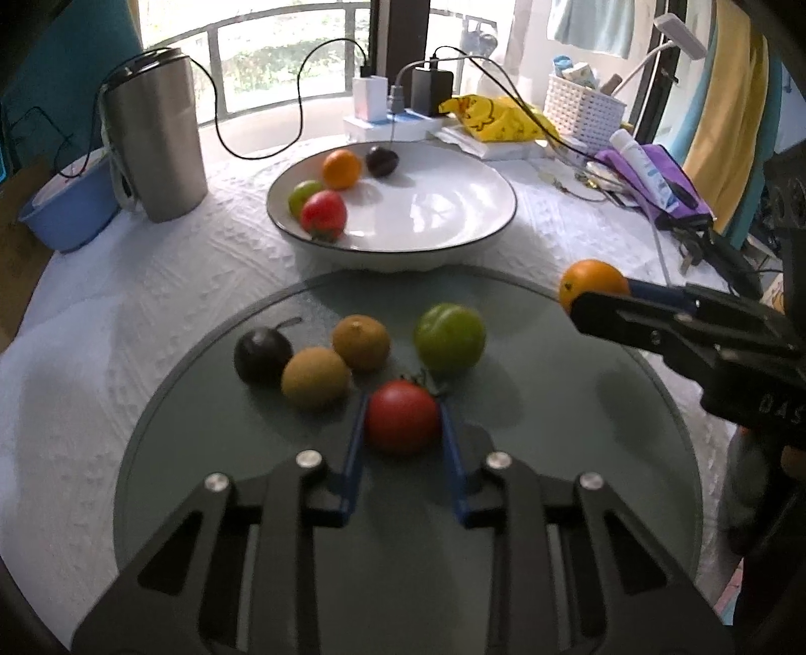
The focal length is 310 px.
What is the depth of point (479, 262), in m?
0.195
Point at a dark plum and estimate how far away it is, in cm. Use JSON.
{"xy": [263, 355], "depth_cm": 12.0}
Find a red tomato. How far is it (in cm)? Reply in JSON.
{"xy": [402, 423], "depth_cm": 10.3}
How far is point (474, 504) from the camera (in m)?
0.068
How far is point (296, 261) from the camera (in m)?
0.190
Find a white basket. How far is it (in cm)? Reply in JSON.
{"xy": [585, 109], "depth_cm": 28.5}
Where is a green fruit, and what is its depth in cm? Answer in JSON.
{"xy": [450, 338], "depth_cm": 12.4}
